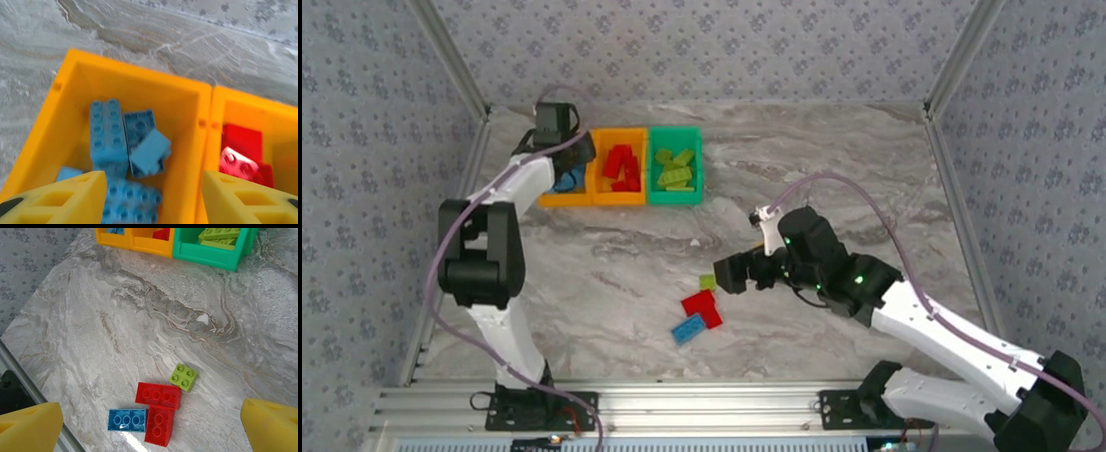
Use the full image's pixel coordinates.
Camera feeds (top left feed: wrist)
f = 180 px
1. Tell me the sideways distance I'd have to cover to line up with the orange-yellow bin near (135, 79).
Left: 1.5 cm
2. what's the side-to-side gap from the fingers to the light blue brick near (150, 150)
Left: 0.3 cm
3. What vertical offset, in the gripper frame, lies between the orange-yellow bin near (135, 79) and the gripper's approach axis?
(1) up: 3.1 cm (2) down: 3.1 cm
1
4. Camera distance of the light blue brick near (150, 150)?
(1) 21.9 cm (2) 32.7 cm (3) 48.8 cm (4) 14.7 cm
4
